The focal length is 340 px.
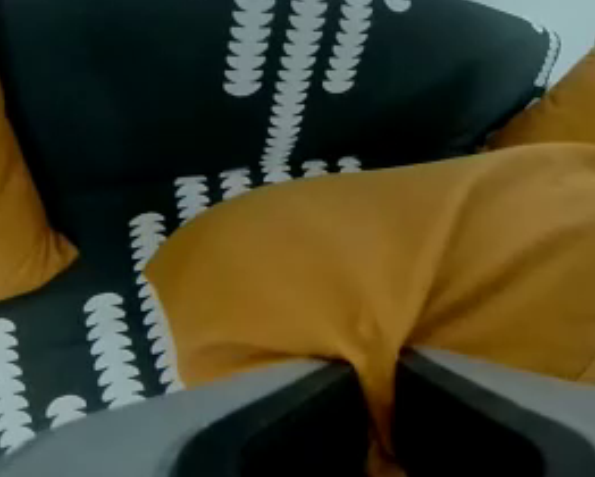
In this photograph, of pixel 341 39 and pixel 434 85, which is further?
pixel 434 85

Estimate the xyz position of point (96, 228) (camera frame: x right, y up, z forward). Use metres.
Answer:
(-0.272, 0.008, 0.453)

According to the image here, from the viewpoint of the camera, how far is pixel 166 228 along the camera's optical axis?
483mm

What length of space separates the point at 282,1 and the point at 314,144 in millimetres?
236

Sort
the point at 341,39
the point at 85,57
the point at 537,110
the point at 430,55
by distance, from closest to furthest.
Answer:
the point at 85,57
the point at 341,39
the point at 430,55
the point at 537,110

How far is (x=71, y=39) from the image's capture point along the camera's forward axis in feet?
0.98

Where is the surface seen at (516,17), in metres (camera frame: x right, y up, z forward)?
(0.413, 0.429, 0.487)

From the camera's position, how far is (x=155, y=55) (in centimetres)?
34.4

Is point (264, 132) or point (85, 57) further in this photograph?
point (264, 132)

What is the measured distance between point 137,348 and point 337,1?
48.7cm

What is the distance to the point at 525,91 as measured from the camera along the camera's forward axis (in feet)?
1.98

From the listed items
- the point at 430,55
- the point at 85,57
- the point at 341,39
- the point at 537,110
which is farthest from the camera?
the point at 537,110

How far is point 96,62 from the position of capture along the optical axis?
32.6 centimetres

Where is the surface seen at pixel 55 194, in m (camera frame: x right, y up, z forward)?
(-0.332, 0.050, 0.439)

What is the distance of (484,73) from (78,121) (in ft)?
2.14

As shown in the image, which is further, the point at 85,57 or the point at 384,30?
the point at 384,30

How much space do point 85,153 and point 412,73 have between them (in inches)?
18.88

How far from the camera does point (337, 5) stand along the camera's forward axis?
0.36m

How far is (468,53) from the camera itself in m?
0.48

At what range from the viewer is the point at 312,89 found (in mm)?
446

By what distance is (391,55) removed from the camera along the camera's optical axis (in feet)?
1.44

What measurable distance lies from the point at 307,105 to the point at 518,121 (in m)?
0.48

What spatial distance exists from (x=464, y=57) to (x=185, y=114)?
45.7cm
